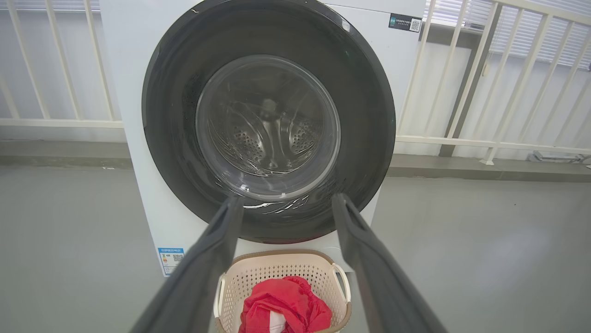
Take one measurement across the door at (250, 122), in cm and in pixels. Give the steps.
True span ≈ 49.0 cm
Opposite edges: (142, 122), (395, 122)
Span in the image = 395 − 142 = 253 px
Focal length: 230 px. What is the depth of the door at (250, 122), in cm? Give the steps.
Depth = focal length × true span ÷ span in the image = 230 × 49.0 ÷ 253 = 44.5 cm
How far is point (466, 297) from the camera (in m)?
0.712
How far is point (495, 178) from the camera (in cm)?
160.6
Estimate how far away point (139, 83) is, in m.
0.437
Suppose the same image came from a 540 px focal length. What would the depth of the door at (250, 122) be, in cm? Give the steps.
Depth = focal length × true span ÷ span in the image = 540 × 49.0 ÷ 253 = 104.6 cm
